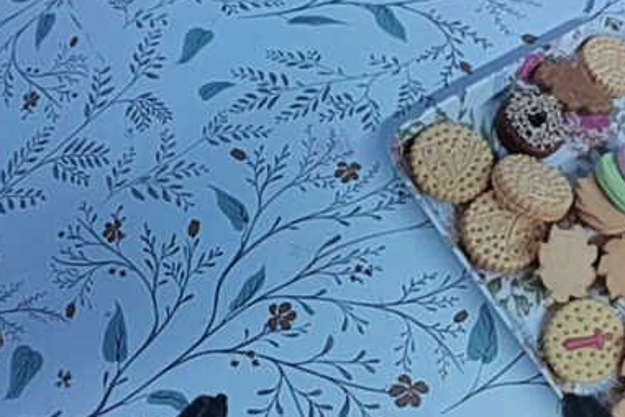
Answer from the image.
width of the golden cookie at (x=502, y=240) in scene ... 4.5 centimetres
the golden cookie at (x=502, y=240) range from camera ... 29.5 centimetres
